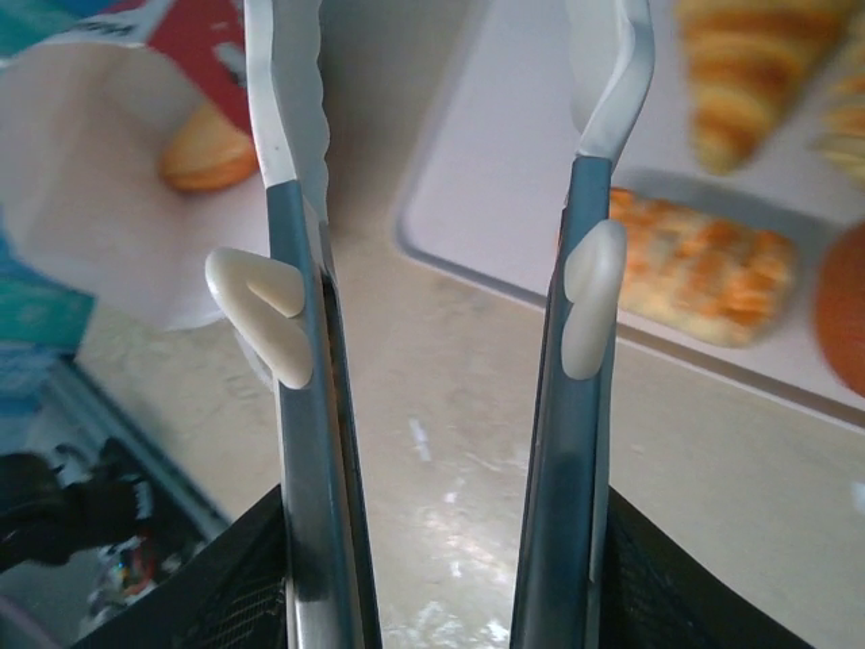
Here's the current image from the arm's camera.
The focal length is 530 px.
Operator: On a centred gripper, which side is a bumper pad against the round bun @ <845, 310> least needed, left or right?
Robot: left
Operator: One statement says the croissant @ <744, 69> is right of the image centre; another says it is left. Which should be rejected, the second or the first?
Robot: the second
